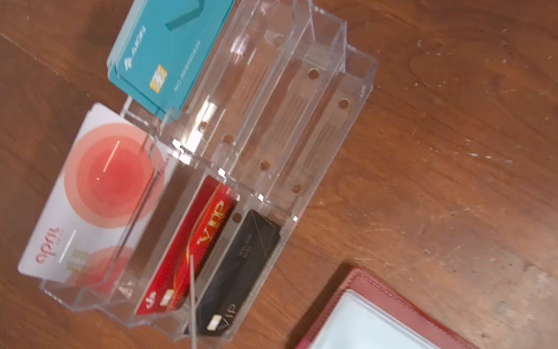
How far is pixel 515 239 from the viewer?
0.259 m

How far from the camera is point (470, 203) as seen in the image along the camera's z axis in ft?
0.860

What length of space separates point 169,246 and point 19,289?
0.188m

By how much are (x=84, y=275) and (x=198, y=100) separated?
11.2cm

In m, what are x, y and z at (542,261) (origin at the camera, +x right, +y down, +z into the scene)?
(0.157, 0.053, 0.258)

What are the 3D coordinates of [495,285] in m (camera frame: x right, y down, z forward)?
(0.133, 0.069, 0.255)

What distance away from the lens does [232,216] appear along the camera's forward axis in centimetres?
21.8

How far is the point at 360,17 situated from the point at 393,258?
0.513 feet

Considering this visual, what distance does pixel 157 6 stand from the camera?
6.14 inches

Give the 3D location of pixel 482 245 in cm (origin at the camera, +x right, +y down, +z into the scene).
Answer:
(12.5, 4.5, 25.9)

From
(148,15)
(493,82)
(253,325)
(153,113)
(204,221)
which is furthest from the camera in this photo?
(493,82)

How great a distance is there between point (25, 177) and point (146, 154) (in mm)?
173

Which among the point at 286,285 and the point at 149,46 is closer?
the point at 149,46

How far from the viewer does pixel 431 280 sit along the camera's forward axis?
0.255 meters

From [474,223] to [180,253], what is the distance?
191 millimetres

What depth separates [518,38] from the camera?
0.276 metres

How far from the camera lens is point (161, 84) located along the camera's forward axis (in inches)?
6.88

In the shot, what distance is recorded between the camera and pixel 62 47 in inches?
10.98

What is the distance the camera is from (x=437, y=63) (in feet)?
0.899

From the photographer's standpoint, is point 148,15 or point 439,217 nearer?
point 148,15

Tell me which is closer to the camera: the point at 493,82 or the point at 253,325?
the point at 253,325

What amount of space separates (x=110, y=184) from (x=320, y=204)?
0.149m

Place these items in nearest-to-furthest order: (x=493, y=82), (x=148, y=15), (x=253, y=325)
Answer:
(x=148, y=15) < (x=253, y=325) < (x=493, y=82)
